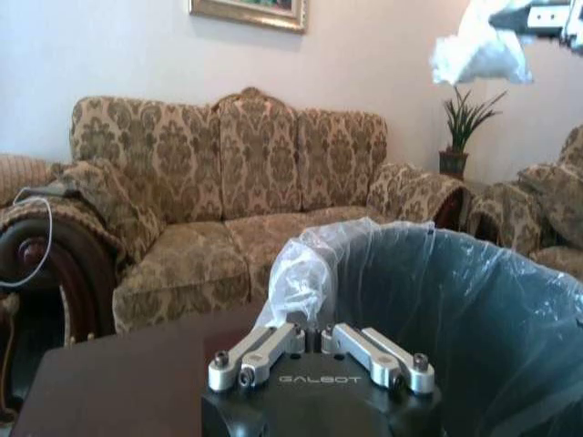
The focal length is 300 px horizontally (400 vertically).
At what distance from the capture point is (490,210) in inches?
66.12

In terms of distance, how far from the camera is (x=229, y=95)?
2080mm

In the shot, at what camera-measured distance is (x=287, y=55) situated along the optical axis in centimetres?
221.3

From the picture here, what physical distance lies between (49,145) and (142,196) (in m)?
0.702

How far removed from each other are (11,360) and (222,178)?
3.682 feet

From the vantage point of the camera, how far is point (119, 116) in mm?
1579

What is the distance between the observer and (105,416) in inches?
22.61

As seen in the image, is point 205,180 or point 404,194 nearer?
point 205,180

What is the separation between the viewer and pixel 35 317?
110.4cm

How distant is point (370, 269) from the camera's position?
26.3 cm

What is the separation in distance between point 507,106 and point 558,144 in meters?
0.564

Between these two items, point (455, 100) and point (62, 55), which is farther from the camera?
point (455, 100)

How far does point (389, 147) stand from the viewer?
2759 millimetres

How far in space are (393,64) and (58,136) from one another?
2513 millimetres

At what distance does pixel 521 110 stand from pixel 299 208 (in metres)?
2.483

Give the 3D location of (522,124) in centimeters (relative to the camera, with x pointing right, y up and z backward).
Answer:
(224.7, 69.6, -290.1)

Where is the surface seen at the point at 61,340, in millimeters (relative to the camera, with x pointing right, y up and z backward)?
(-935, -369, -1173)

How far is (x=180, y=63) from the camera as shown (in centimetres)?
192.7

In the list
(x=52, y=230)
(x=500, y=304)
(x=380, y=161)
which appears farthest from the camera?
(x=380, y=161)

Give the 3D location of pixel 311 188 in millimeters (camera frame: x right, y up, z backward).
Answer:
(118, 162, -2073)

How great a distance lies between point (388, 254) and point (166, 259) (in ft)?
3.921

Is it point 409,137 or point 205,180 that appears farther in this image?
point 409,137

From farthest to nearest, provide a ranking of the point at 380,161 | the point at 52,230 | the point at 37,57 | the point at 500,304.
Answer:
1. the point at 380,161
2. the point at 37,57
3. the point at 52,230
4. the point at 500,304
